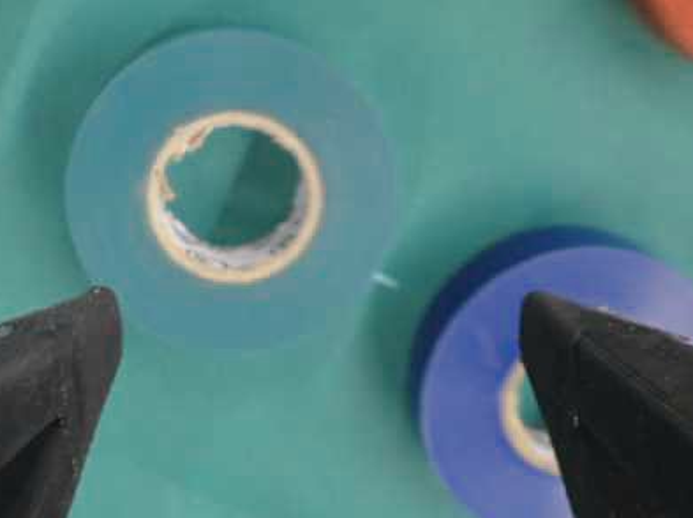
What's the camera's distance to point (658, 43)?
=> 26.5 centimetres.
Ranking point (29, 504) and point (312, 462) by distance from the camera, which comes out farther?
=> Point (312, 462).
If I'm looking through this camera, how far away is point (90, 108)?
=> 23.2 centimetres.
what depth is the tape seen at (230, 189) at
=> 25.8 centimetres.
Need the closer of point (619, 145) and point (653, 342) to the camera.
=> Point (653, 342).
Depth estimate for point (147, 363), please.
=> 26.6 centimetres.
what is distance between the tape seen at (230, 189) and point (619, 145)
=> 9.3 centimetres.
